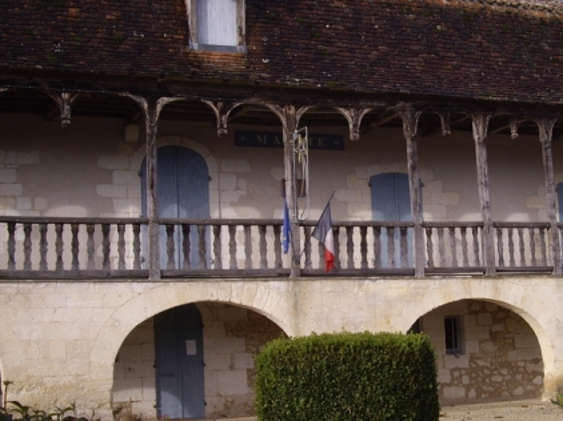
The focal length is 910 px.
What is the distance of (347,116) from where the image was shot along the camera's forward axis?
1341 centimetres

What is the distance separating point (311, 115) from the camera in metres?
14.5

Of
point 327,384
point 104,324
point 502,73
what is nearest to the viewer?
point 327,384

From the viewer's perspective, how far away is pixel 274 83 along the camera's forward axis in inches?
512

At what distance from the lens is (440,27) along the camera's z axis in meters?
15.4

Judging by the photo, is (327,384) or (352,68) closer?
(327,384)

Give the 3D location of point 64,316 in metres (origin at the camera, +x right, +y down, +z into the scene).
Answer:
(-2.82, 1.39, 12.05)

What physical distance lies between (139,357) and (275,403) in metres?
8.11

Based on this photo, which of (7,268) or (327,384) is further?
(7,268)

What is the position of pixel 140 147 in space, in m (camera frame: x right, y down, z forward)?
(-2.13, -0.96, 14.07)

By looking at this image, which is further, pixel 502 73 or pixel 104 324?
pixel 502 73

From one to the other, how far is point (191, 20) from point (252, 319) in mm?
4632

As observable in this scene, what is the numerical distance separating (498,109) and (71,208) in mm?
6709

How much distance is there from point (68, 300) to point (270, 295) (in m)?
2.70

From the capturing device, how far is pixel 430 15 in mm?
15614

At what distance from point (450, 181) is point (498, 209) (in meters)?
1.05

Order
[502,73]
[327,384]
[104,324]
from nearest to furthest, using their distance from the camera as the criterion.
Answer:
1. [327,384]
2. [104,324]
3. [502,73]

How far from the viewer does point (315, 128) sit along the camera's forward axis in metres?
15.1

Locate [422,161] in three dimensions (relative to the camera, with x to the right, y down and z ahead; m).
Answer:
(2.42, -0.84, 15.55)

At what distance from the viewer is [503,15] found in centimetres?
1622

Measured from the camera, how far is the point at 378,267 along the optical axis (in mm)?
13478

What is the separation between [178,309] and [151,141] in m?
2.77

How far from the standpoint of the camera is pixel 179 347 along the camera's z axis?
1396 centimetres
